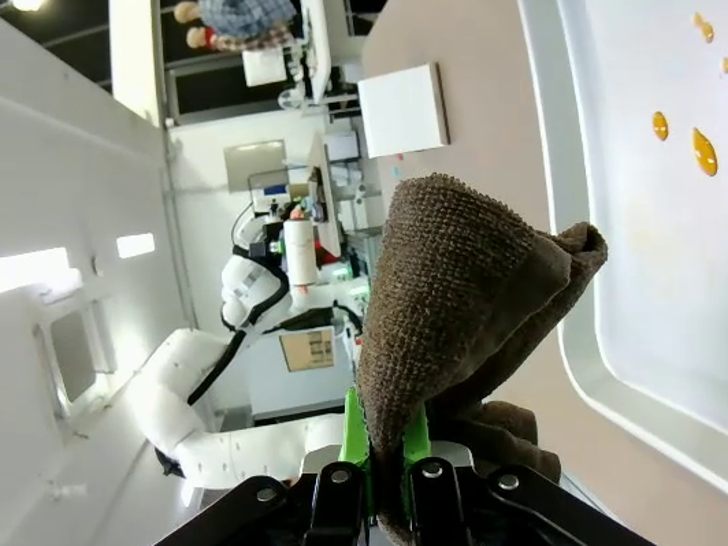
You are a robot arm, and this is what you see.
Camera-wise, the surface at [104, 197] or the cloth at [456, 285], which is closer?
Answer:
cloth at [456, 285]
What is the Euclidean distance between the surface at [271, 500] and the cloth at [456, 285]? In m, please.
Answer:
0.07
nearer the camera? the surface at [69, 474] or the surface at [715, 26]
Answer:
surface at [715, 26]
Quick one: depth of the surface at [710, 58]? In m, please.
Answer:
0.19
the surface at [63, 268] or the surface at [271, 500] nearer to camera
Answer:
surface at [271, 500]
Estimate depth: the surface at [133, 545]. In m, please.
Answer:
2.75
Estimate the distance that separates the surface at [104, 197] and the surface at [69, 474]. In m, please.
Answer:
2.35
